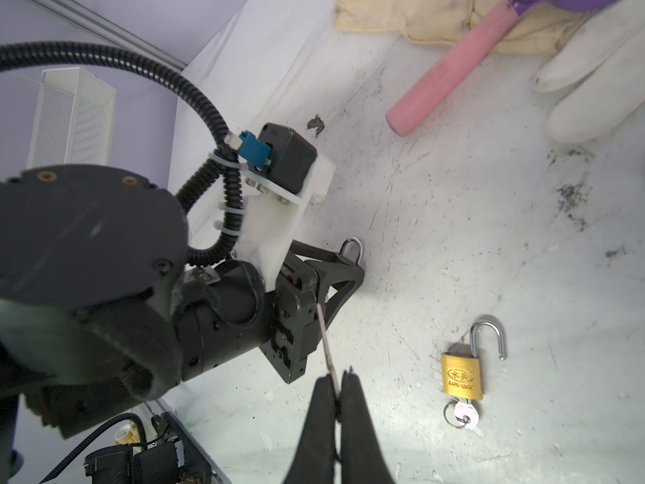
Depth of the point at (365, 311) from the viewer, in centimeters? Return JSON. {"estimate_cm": 25.1}
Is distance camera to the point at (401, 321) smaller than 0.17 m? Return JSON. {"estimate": false}
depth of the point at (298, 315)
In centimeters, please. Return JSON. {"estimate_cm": 16.4}
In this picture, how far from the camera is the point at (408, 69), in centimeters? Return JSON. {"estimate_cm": 24.2}
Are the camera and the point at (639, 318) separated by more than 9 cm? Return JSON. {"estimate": true}
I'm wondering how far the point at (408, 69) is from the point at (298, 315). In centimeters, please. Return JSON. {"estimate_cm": 22.5}
